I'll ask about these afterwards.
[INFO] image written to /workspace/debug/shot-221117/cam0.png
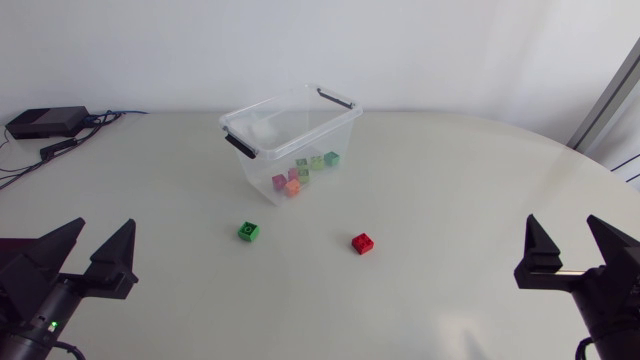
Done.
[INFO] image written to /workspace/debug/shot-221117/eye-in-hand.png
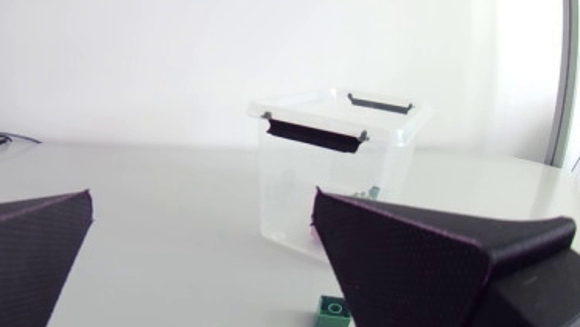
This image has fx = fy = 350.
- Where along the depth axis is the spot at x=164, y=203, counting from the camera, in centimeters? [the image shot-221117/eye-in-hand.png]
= 51.7
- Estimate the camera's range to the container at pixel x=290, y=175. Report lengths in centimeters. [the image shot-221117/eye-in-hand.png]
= 41.2
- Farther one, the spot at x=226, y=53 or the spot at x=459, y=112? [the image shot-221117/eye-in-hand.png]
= spot at x=459, y=112
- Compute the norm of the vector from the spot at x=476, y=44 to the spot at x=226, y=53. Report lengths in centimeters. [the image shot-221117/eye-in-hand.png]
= 77.5
